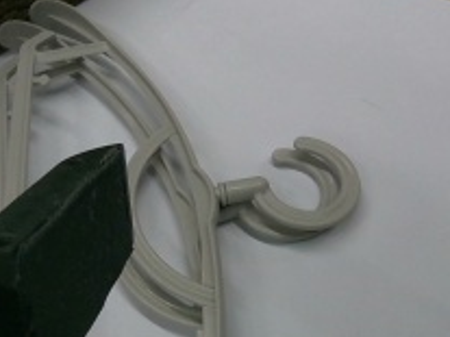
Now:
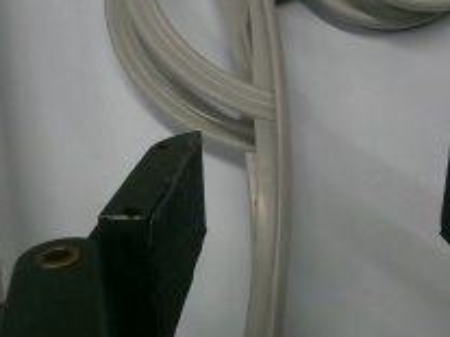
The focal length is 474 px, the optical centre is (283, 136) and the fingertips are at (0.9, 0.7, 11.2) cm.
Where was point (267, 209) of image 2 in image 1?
out of view
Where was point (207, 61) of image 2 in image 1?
[172, 269]
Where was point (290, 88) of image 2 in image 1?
[227, 283]
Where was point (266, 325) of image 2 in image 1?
out of view
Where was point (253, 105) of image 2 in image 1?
[201, 298]
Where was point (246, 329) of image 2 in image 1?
out of view
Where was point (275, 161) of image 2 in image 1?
[214, 333]
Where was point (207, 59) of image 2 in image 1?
[172, 268]
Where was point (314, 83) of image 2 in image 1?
[242, 280]
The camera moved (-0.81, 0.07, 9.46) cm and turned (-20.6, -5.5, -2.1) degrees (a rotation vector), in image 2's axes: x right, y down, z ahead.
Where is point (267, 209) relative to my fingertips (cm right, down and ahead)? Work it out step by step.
Match in image 1: out of view, so can't triangulate
Estimated depth: about 13.3 cm
Right of the camera = (x - centre x) * depth / focal length = (267 - 283) * 13.3 / 474 = -0.4 cm
Down from the camera = (y - centre y) * depth / focal length = (209 - 136) * 13.3 / 474 = 2.0 cm
Offset = (right, down, depth) - fingertips = (-0.4, 2.0, 13.3) - (0.9, 0.7, 11.2) = (-1.3, 1.3, 2.1) cm
Between the fingers? no
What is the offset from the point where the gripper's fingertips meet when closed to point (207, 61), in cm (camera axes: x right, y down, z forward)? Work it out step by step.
Match in image 1: (172, 269)
Lens distortion: small
Corrected for the turn = (172, 269) rotated by (20.6, 5.5, 2.1) degrees = (221, 91)
Shift in y = 91 - 61 = 30 px
Pixels from centre = 91 - 136 = -45 px
Depth = (focal length * move down - pixels from centre * move ahead) / shift = (474 * 0.07 - (-45) * 9.46) / 30 = (33.18 - (-425.7)) / 30 = 458.88 / 30 = 15.3 cm
Right of the camera = (x - centre x) * depth / focal length = (207 - 283) * 15.3 / 474 = -2.5 cm
Down from the camera = (y - centre y) * depth / focal length = (61 - 136) * 15.3 / 474 = -2.4 cm
Offset = (right, down, depth) - fingertips = (-2.5, -2.4, 15.3) - (0.9, 0.7, 11.2) = (-3.4, -3.1, 4.1) cm
Between the fingers? no
